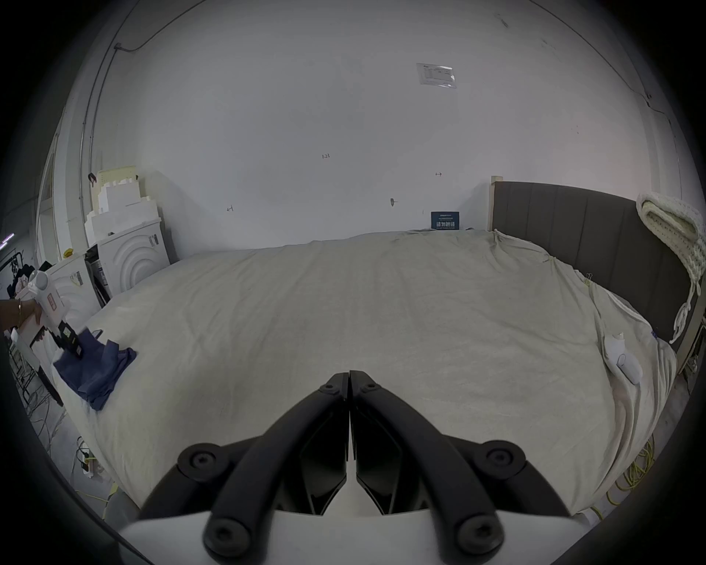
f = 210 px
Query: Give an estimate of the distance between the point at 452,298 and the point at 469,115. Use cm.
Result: 115.8
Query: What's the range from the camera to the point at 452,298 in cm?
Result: 44.4
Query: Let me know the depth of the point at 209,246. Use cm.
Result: 121.6
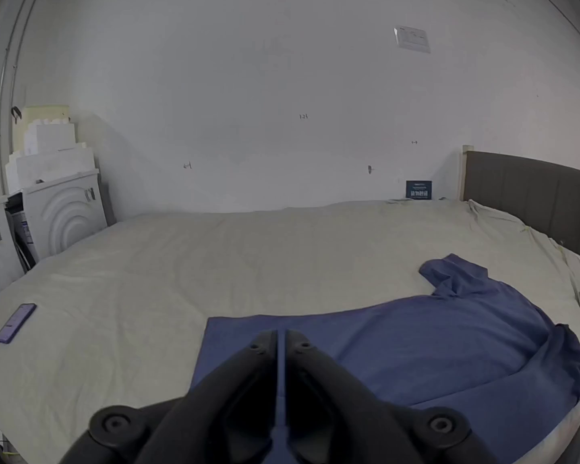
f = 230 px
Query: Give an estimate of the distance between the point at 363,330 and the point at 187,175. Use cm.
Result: 117.3
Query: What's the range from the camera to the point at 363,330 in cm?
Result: 33.8
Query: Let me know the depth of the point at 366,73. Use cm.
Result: 96.9
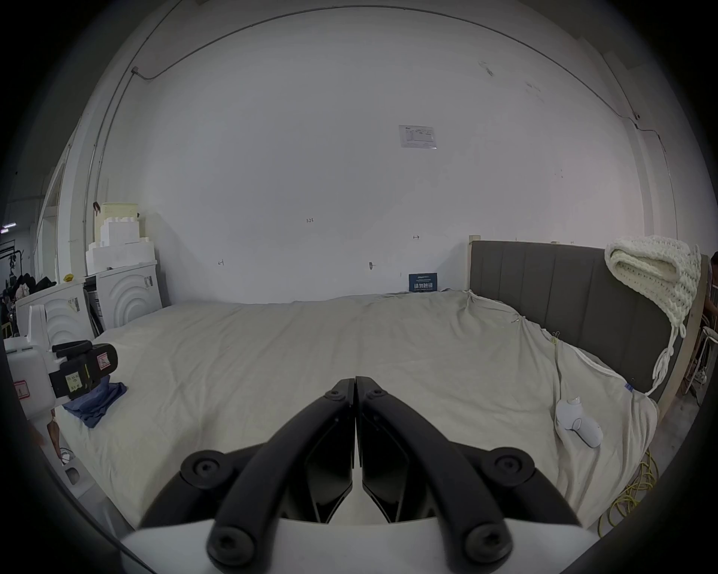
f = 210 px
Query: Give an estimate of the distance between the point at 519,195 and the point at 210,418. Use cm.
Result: 186.1
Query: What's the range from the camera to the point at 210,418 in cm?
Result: 31.0
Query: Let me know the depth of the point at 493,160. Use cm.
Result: 106.7
